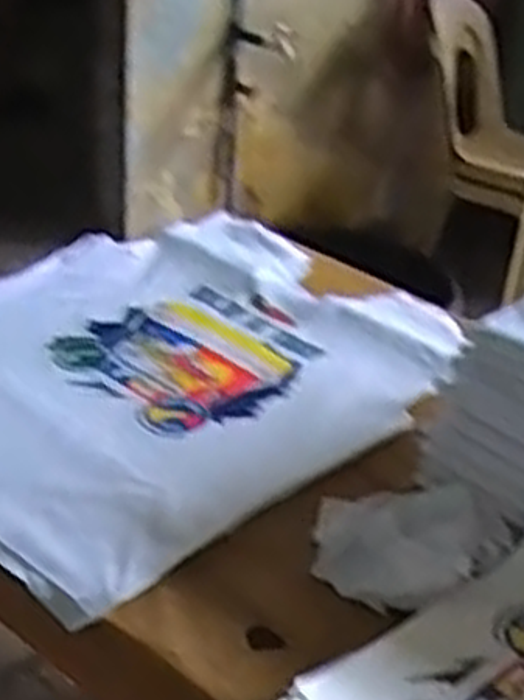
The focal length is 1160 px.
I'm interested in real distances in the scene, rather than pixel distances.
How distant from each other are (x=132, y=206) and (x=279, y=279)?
144.8 cm

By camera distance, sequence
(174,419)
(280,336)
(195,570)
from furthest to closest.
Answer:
(280,336)
(174,419)
(195,570)

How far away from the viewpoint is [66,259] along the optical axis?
5.007 feet

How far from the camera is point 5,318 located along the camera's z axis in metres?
1.40

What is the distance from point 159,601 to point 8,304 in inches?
20.54

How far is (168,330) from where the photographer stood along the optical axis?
1460mm

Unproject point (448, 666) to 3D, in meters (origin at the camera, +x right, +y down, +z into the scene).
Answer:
(0.156, 0.264, 0.961)

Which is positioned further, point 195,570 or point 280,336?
point 280,336

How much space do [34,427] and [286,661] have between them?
1.407 ft

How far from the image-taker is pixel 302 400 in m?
1.36

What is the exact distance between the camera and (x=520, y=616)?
1021mm

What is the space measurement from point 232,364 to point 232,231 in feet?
1.00

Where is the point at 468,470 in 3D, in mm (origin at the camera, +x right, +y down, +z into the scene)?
(210, 124, 1198)

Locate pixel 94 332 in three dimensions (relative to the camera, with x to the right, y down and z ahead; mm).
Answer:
(-208, -22, 1434)

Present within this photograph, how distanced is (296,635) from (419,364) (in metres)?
0.50

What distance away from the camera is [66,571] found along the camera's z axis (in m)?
1.04

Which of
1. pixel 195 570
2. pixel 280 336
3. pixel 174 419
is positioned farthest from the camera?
pixel 280 336

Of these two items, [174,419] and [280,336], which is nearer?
[174,419]

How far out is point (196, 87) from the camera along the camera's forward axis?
2.88 meters

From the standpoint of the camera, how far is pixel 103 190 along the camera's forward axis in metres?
2.86

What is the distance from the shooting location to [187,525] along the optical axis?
112.2 cm

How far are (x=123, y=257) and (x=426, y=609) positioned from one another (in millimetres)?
713

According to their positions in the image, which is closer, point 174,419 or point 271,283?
point 174,419
